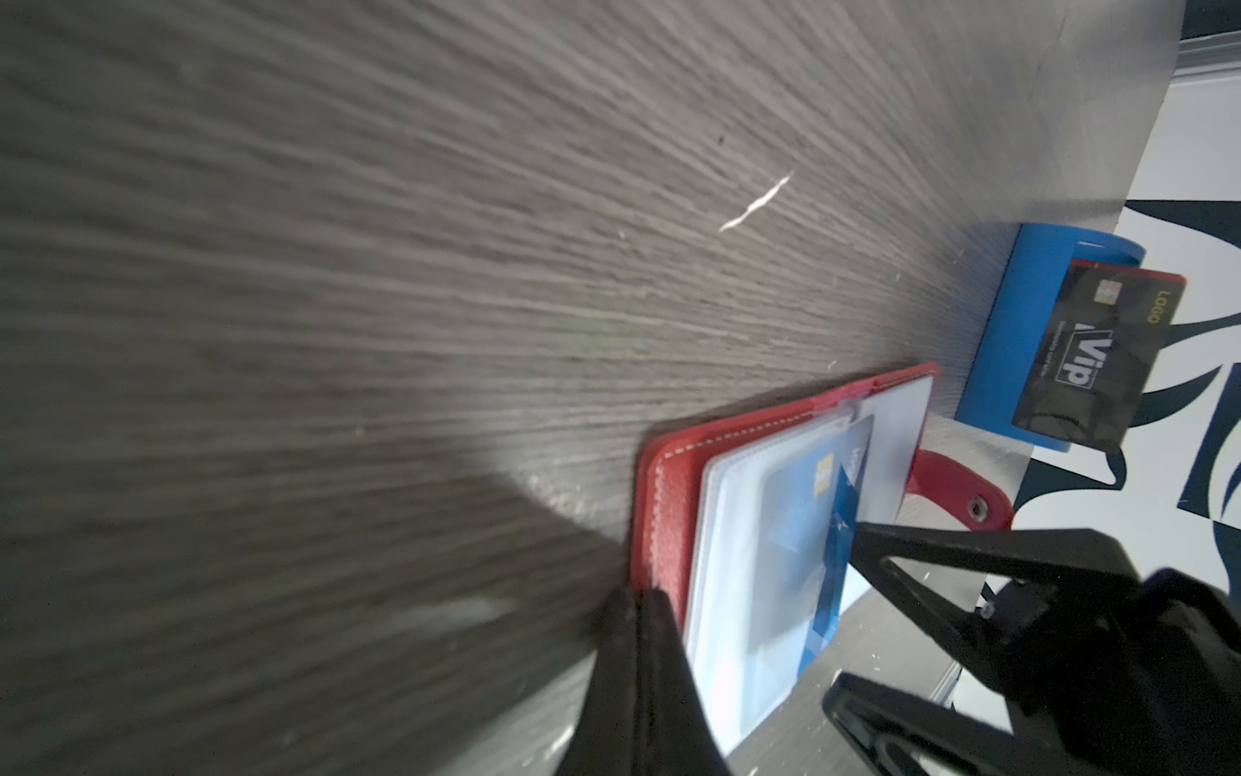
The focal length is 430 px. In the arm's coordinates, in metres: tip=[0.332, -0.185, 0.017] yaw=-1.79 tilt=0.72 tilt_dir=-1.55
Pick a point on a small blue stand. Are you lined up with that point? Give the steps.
Small blue stand: pixel (1007, 337)
Going straight down, the gripper lands at: (624, 621)
Offset right in the picture: about 0.248 m
Offset up in the picture: about 0.027 m
Picture right, in the arm's axes = (cos(yaw), sin(yaw)) = (cos(-1.79), sin(-1.79)) = (-0.217, -0.976)
Picture up, in the arm's axes = (-sin(yaw), cos(yaw)) = (0.976, -0.217)
Move = offset right * picture right + offset up * picture up = 0.248 * (-0.217, -0.976) + 0.027 * (0.976, -0.217) = (-0.027, -0.248) m
Target = tip + move = (0.332, -0.185) + (-0.027, -0.248) = (0.305, -0.433) m
Length of the move = sqrt((-0.027)^2 + (-0.248)^2) = 0.249 m
Lined up (within 0.02 m)? 0.249 >= 0.02, so no
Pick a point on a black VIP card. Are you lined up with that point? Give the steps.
Black VIP card: pixel (1081, 356)
Going straight down, the gripper lands at: (624, 621)
Offset right in the picture: about 0.265 m
Offset up in the picture: about 0.019 m
Picture right, in the arm's axes = (cos(yaw), sin(yaw)) = (cos(-1.79), sin(-1.79)) = (-0.217, -0.976)
Picture up, in the arm's axes = (-sin(yaw), cos(yaw)) = (0.976, -0.217)
Move = offset right * picture right + offset up * picture up = 0.265 * (-0.217, -0.976) + 0.019 * (0.976, -0.217) = (-0.039, -0.263) m
Target = tip + move = (0.332, -0.185) + (-0.039, -0.263) = (0.293, -0.448) m
Length of the move = sqrt((-0.039)^2 + (-0.263)^2) = 0.266 m
Lined up (within 0.02 m)? 0.266 >= 0.02, so no
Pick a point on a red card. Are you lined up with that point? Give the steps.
Red card: pixel (1097, 266)
Going straight down, the gripper lands at: (624, 621)
Offset right in the picture: about 0.275 m
Offset up in the picture: about 0.060 m
Picture right, in the arm's axes = (cos(yaw), sin(yaw)) = (cos(-1.79), sin(-1.79)) = (-0.217, -0.976)
Picture up, in the arm's axes = (-sin(yaw), cos(yaw)) = (0.976, -0.217)
Move = offset right * picture right + offset up * picture up = 0.275 * (-0.217, -0.976) + 0.060 * (0.976, -0.217) = (-0.001, -0.281) m
Target = tip + move = (0.332, -0.185) + (-0.001, -0.281) = (0.331, -0.466) m
Length of the move = sqrt((-0.001)^2 + (-0.281)^2) = 0.281 m
Lined up (within 0.02 m)? 0.281 >= 0.02, so no
